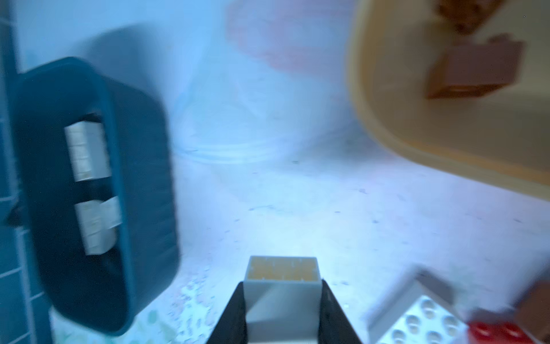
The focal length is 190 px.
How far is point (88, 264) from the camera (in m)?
0.249
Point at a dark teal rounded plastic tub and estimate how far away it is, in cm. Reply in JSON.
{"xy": [98, 289], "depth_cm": 23.5}
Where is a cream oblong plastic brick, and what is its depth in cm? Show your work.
Position in the image: (281, 283)
Endpoints: (244, 299), (320, 299)
Span in pixels = 320 - 244 = 76 px
Actual span ~ 2.9 cm
Depth = focal length * actual span / span in pixels = 190 * 2.9 / 76 = 7.2 cm
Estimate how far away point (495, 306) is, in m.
0.141
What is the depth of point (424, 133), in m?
0.144
